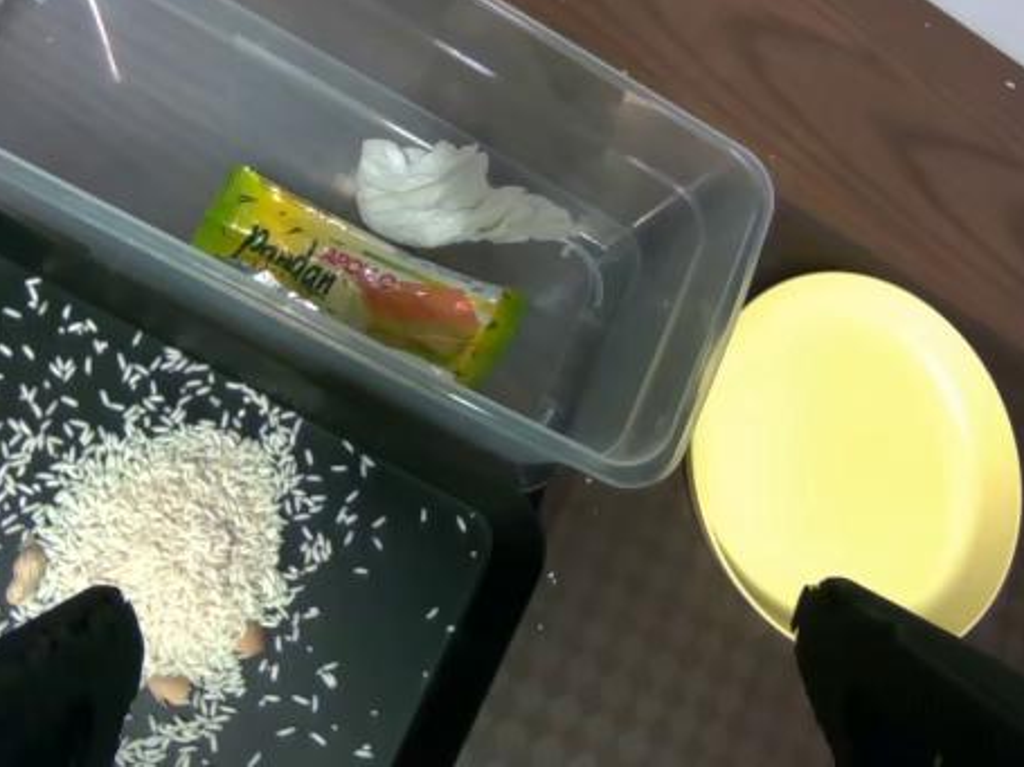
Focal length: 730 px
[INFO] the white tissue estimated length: 8.3cm
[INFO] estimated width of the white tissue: 4.1cm
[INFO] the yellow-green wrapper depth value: 31.0cm
